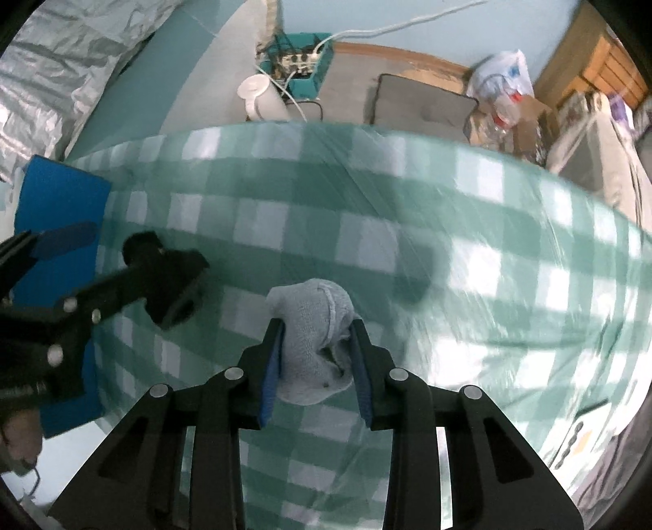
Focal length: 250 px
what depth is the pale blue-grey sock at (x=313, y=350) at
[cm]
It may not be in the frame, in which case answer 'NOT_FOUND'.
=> Approximately 10 centimetres.
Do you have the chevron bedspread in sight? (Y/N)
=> N.
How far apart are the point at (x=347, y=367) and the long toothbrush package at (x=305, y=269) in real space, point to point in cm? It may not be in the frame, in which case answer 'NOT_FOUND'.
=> NOT_FOUND
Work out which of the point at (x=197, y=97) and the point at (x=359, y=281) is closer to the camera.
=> The point at (x=359, y=281).
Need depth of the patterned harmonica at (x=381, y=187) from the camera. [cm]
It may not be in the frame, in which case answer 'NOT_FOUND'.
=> NOT_FOUND
